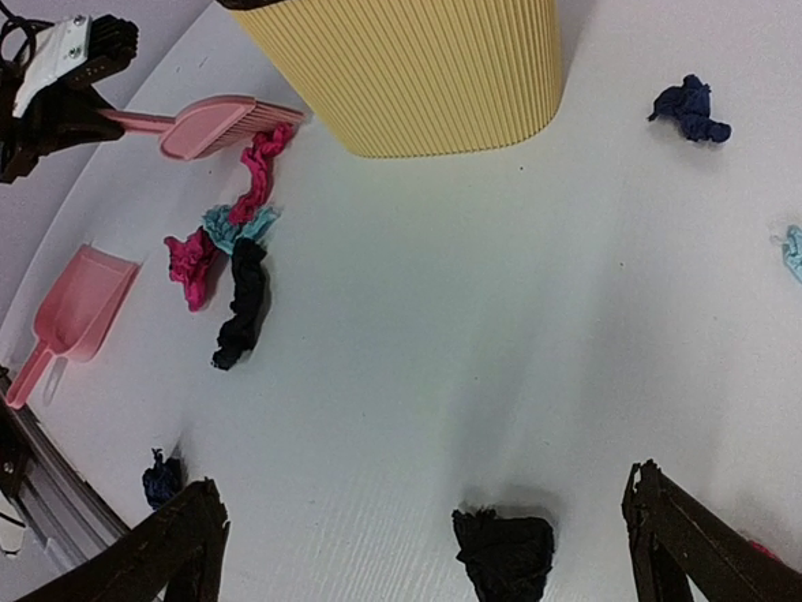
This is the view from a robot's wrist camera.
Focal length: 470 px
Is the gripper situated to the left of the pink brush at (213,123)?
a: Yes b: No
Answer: b: No
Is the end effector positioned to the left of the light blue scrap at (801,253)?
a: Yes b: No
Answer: a: Yes
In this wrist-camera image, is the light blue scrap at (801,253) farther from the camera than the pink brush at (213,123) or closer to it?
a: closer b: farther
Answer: a: closer
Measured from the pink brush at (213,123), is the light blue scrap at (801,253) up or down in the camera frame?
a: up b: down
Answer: b: down
